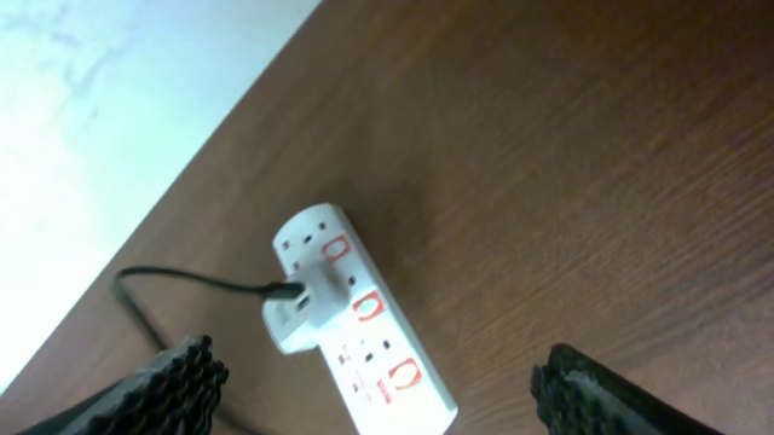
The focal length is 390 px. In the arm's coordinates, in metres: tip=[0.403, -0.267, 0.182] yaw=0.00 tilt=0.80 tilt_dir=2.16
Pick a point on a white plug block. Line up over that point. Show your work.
White plug block: pixel (290, 317)
Going straight down, the gripper lands at: (529, 324)
Offset right in the image: about -0.156 m
Offset up in the image: about 0.002 m
Image right, in the arm's axes = (cos(yaw), sin(yaw)) = (cos(0.00), sin(0.00)) = (1.000, 0.000)
Image up, in the arm's axes = (-sin(yaw), cos(yaw)) = (0.000, 1.000)
Move = offset right * image right + offset up * image up = -0.156 * (1.000, 0.000) + 0.002 * (0.000, 1.000) = (-0.156, 0.002) m
Goal = tip + move = (0.403, -0.267) + (-0.156, 0.002) = (0.247, -0.265) m
Length of the move = sqrt((-0.156)^2 + 0.002^2) = 0.156 m
Already lined up (within 0.02 m)? 0.156 >= 0.02, so no
